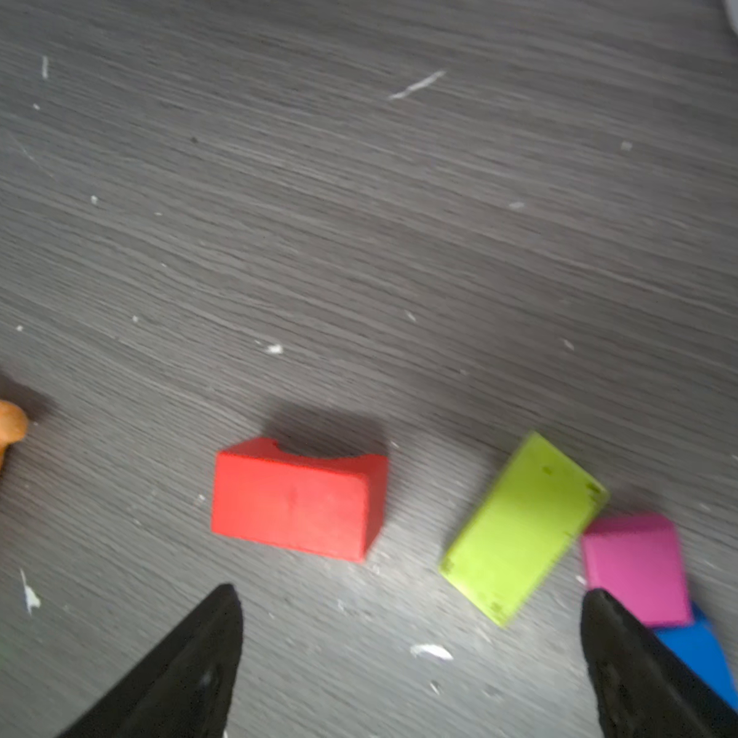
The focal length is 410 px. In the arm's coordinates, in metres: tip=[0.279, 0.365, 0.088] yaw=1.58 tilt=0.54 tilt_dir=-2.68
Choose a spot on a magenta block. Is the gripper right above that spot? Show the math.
Magenta block: at (634, 561)
Where the gripper would land: (455, 510)
Error right in the picture ≈ 0.061 m
Error up in the picture ≈ -0.008 m
Picture right, in the arm's axes = (cos(yaw), sin(yaw)) = (cos(1.58), sin(1.58)) = (-0.009, 1.000)
Picture up, in the arm's axes = (-sin(yaw), cos(yaw)) = (-1.000, -0.009)
Move = error right × picture right + error up × picture up = 0.061 × (-0.009, 1.000) + (-0.008) × (-1.000, -0.009) = (0.007, 0.061) m
Goal = tip + move = (0.279, 0.365) + (0.007, 0.061) = (0.286, 0.426) m
Distance to move = √(0.007² + 0.061²) = 0.061 m
Lined up (within 0.02 m)? 0.061 ≥ 0.02, so no
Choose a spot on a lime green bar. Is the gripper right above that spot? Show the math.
Lime green bar: at (523, 527)
Where the gripper would land: (455, 510)
Error right in the picture ≈ 0.026 m
Error up in the picture ≈ 0.001 m
Picture right, in the arm's axes = (cos(yaw), sin(yaw)) = (cos(1.58), sin(1.58)) = (-0.009, 1.000)
Picture up, in the arm's axes = (-sin(yaw), cos(yaw)) = (-1.000, -0.009)
Move = error right × picture right + error up × picture up = 0.026 × (-0.009, 1.000) + 0.001 × (-1.000, -0.009) = (-0.001, 0.026) m
Goal = tip + move = (0.279, 0.365) + (-0.001, 0.026) = (0.278, 0.391) m
Distance to move = √((-0.001)² + 0.026²) = 0.026 m
Lined up (within 0.02 m)? 0.026 ≥ 0.02, so no
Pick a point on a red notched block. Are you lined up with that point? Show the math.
Red notched block: at (296, 502)
Where the gripper would land: (455, 510)
Error right in the picture ≈ -0.051 m
Error up in the picture ≈ 0.008 m
Picture right, in the arm's axes = (cos(yaw), sin(yaw)) = (cos(1.58), sin(1.58)) = (-0.009, 1.000)
Picture up, in the arm's axes = (-sin(yaw), cos(yaw)) = (-1.000, -0.009)
Move = error right × picture right + error up × picture up = -0.051 × (-0.009, 1.000) + 0.008 × (-1.000, -0.009) = (-0.008, -0.051) m
Goal = tip + move = (0.279, 0.365) + (-0.008, -0.051) = (0.271, 0.314) m
Distance to move = √((-0.008)² + (-0.051)²) = 0.052 m
Lined up (within 0.02 m)? 0.052 ≥ 0.02, so no
